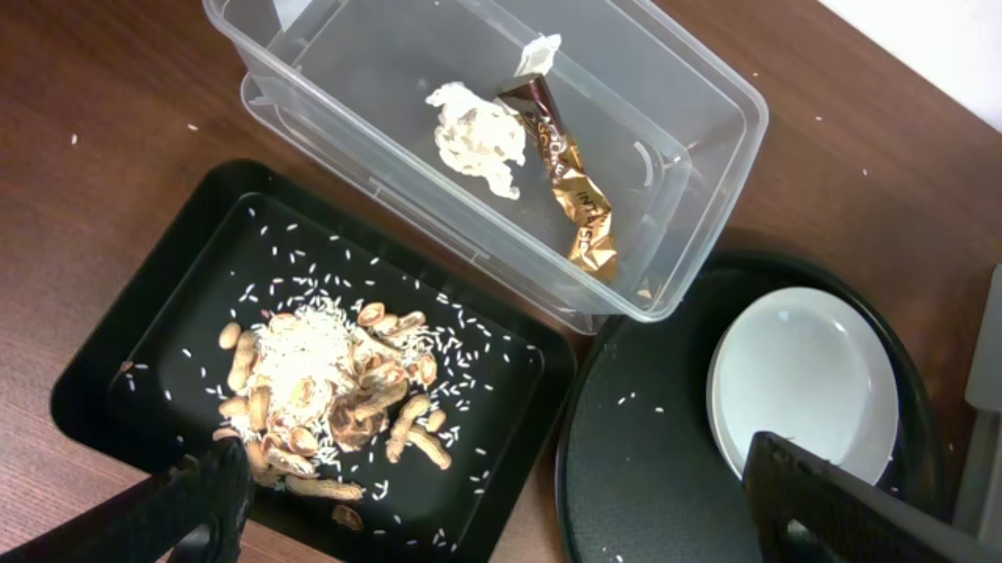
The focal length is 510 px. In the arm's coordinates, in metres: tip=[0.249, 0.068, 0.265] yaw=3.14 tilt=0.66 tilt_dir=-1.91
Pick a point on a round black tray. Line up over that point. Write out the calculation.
Round black tray: at (648, 487)
Spot straight below the gripper: (403, 390)
Offset right in the image ≈ 0.191 m
Offset up in the image ≈ -0.076 m
Image right, in the arm's axes = (cos(yaw), sin(yaw)) = (cos(3.14), sin(3.14)) = (-1.000, 0.002)
Image up, in the arm's axes = (-sin(yaw), cos(yaw)) = (-0.002, -1.000)
Move = offset right × image right + offset up × image up = 0.191 × (-1.000, 0.002) + (-0.076) × (-0.002, -1.000) = (-0.191, 0.076) m
Target = tip + move = (0.249, 0.068) + (-0.191, 0.076) = (0.058, 0.144) m
Length of the move = √((-0.191)² + 0.076²) = 0.206 m
Lined up to begin with (within 0.02 m)? 0.206 ≥ 0.02, so no
